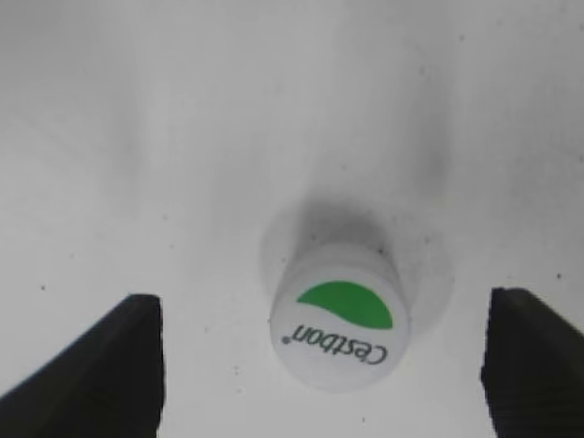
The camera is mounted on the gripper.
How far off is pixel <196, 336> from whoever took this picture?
15.1 cm
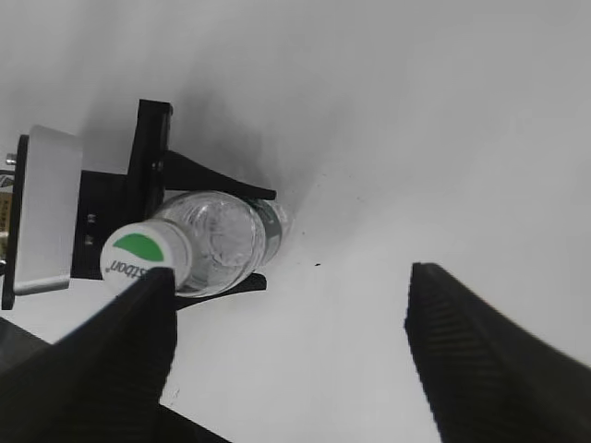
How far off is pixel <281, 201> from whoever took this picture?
34.8 cm
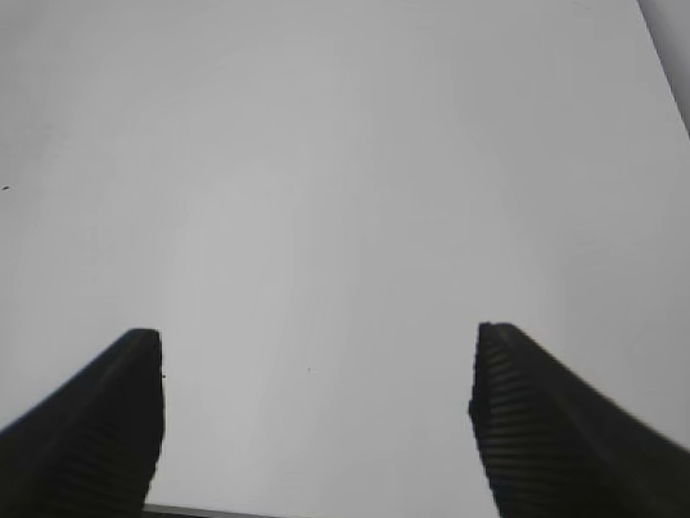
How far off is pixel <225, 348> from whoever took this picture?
37.2 cm
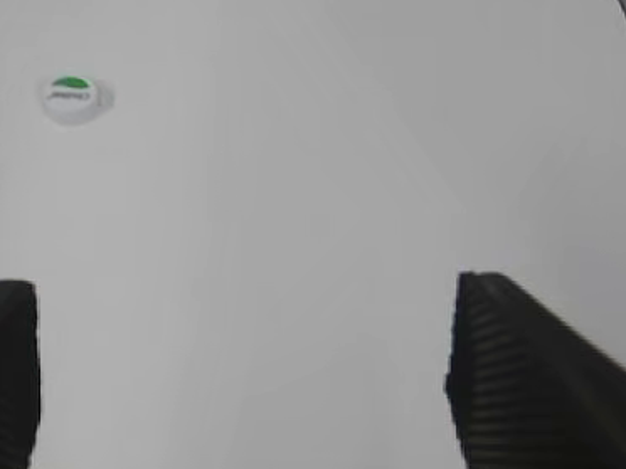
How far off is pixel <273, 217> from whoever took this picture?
43.6 cm
